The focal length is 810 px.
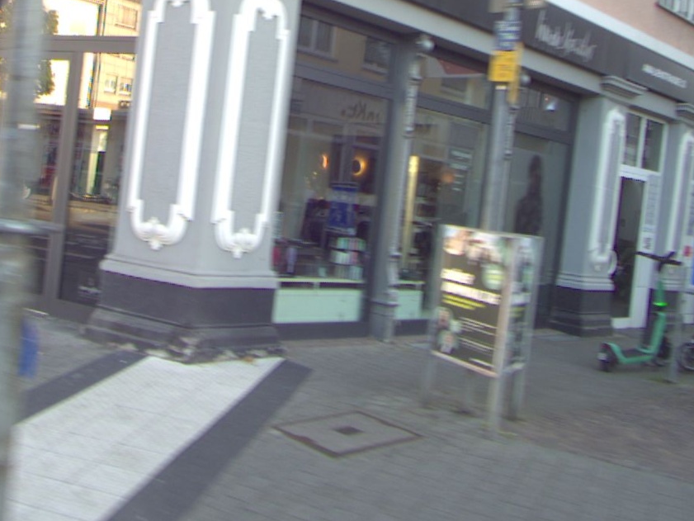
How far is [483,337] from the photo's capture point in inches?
221

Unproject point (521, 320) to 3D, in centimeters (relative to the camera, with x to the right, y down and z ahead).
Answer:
(114, 38, 578)

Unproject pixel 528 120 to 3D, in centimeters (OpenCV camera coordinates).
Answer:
(213, -163, 1020)

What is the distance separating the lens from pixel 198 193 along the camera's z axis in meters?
6.26

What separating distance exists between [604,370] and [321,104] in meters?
5.01

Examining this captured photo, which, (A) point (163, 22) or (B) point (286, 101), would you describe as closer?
(A) point (163, 22)

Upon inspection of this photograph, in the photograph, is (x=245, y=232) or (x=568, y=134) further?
(x=568, y=134)

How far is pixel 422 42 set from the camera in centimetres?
815

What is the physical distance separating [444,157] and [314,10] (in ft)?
10.1

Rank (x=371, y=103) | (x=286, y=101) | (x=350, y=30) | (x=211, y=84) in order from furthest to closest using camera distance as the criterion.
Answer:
1. (x=371, y=103)
2. (x=350, y=30)
3. (x=286, y=101)
4. (x=211, y=84)

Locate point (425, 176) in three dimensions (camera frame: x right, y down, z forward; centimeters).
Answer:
(85, -92, 942)

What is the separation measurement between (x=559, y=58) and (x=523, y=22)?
451 cm

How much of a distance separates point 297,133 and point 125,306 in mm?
5710

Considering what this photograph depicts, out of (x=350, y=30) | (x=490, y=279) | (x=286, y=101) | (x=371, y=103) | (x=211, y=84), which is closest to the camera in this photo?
(x=490, y=279)

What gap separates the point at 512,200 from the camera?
33.7ft

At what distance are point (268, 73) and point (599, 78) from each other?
19.4ft

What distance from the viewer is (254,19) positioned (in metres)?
6.27

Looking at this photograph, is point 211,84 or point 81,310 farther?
point 81,310

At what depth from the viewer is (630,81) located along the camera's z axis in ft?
36.9

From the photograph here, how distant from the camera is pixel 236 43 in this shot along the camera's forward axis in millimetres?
6209

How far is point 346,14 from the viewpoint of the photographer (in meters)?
7.60

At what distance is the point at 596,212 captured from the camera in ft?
36.6

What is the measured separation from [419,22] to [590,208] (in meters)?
4.29
